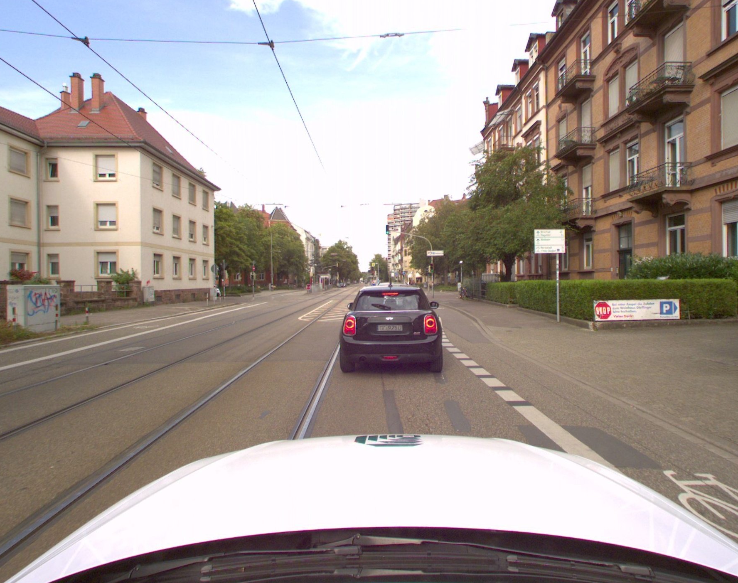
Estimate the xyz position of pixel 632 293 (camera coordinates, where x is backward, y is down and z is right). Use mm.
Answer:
(-10952, 67, 7336)

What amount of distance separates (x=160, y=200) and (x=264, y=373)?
25.8m

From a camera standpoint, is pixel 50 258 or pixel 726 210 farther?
pixel 50 258

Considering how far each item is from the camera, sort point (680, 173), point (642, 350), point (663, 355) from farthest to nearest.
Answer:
point (680, 173), point (642, 350), point (663, 355)

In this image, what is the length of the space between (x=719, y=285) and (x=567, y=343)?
18.2 ft

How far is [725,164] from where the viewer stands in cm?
1290

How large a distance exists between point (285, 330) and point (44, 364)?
6301 millimetres

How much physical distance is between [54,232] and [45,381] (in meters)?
23.8

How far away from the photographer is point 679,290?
10938mm

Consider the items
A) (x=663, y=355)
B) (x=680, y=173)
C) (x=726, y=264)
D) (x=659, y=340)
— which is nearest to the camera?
(x=663, y=355)

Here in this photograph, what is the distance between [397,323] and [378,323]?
0.30m

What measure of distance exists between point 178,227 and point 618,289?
29545 millimetres

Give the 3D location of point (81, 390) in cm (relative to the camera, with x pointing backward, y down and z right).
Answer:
(-613, 144, -423)

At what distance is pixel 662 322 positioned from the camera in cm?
1088

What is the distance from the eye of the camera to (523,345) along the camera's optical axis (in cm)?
930

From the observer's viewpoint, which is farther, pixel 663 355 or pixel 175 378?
pixel 663 355

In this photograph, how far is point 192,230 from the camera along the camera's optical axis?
33.4 metres

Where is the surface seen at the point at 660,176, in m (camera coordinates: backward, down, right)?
(-15.86, -4.62, 11.88)

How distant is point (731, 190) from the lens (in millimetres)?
12701

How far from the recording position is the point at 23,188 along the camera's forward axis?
79.4 feet

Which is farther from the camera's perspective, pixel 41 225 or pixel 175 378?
pixel 41 225

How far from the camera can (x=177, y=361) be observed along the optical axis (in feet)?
27.3

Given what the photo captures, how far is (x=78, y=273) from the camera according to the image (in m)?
25.6
